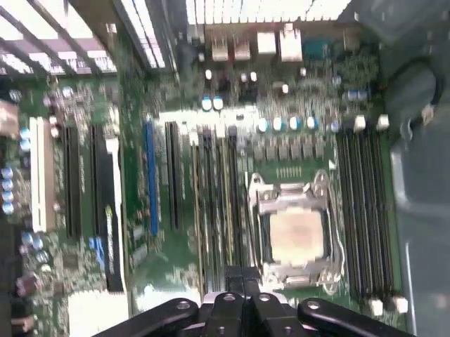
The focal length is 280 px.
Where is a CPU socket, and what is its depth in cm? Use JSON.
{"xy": [296, 248], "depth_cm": 22.4}
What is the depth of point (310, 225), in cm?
22.6
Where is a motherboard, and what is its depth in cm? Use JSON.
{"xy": [145, 185], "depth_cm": 20.4}
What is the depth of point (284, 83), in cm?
23.7
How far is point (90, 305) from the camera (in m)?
0.212
